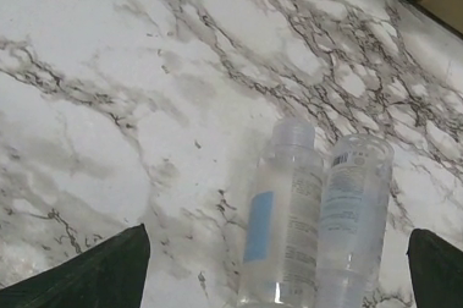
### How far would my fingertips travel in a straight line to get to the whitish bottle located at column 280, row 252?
10.3 centimetres.

